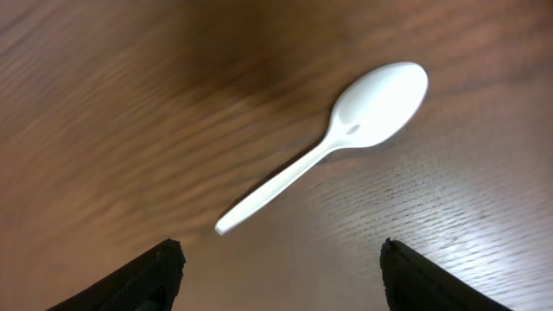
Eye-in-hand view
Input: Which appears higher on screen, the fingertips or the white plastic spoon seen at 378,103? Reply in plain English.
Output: The white plastic spoon seen at 378,103 is higher in the picture.
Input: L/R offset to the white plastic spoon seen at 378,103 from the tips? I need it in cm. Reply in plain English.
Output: 5.8 centimeters to the right, more or less.
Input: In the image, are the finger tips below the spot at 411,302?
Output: No.
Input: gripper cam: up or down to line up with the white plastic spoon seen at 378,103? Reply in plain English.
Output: Move up in the image.
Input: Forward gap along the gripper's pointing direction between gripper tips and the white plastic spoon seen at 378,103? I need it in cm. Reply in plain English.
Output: About 8.7 centimeters, forward only.
